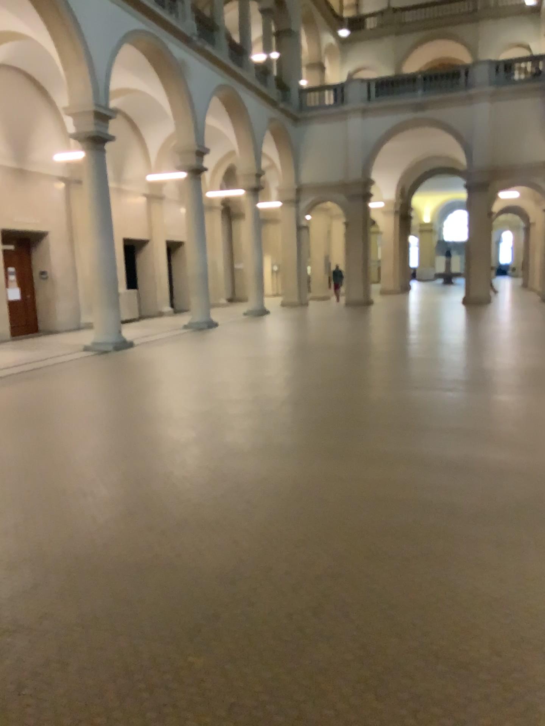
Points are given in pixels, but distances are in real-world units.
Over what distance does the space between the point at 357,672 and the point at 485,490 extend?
6.74ft

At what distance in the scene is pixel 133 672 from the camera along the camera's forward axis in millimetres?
2324

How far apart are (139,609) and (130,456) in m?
2.21

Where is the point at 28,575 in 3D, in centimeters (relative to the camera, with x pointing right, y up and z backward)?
(-125, -114, -308)

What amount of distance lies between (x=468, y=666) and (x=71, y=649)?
5.21 feet

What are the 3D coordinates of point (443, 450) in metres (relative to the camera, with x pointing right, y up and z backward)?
(1.38, -0.77, -4.82)

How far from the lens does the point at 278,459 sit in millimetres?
4734

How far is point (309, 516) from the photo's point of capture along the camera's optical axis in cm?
370

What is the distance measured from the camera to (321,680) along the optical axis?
7.38 ft

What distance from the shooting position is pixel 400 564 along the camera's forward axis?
3.07 metres

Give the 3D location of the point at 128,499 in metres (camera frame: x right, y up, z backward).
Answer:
(-0.97, -0.97, -4.04)

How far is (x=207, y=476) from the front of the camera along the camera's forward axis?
4.41 metres

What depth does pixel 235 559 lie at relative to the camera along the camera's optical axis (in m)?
3.18

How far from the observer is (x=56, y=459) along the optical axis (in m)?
4.82

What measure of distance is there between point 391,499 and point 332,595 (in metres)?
1.25

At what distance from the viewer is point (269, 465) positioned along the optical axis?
4.62 metres

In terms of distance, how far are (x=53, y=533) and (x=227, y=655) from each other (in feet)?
5.29
